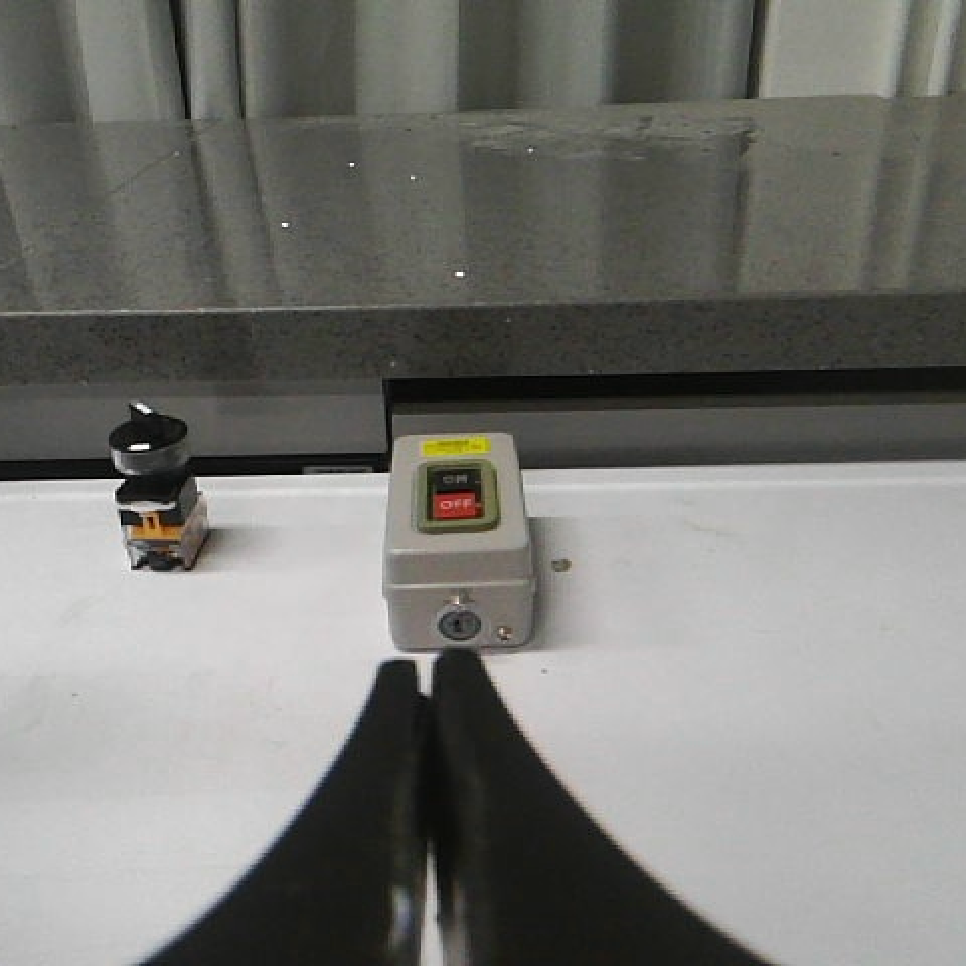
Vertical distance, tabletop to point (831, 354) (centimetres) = 6.5
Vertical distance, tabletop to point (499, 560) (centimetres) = 4.4
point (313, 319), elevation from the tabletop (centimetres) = 9.1
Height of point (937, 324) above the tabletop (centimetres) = 8.0
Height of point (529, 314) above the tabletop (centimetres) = 9.0
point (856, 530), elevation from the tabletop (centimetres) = 0.0
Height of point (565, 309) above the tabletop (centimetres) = 9.2
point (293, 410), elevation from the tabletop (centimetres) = 3.3
